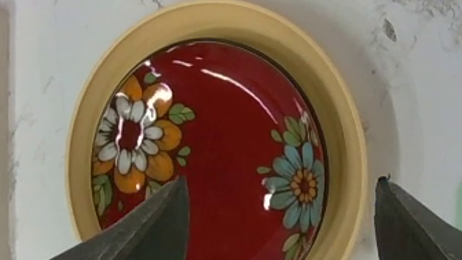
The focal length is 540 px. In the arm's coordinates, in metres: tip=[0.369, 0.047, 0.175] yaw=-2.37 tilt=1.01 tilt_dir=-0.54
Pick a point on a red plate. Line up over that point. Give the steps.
Red plate: at (215, 180)
Where the gripper would land: (390, 181)
Error right in the picture ≈ -0.103 m
Error up in the picture ≈ 0.001 m
Picture right, in the arm's axes = (cos(yaw), sin(yaw)) = (cos(-2.37), sin(-2.37)) = (-0.717, -0.697)
Picture up, in the arm's axes = (-sin(yaw), cos(yaw)) = (0.697, -0.717)
Move = error right × picture right + error up × picture up = -0.103 × (-0.717, -0.697) + 0.001 × (0.697, -0.717) = (0.075, 0.071) m
Goal = tip + move = (0.369, 0.047) + (0.075, 0.071) = (0.444, 0.118) m
Length of the move = √(0.075² + 0.071²) = 0.103 m
Lined up before the move (within 0.02 m)? 0.103 ≥ 0.02, so no
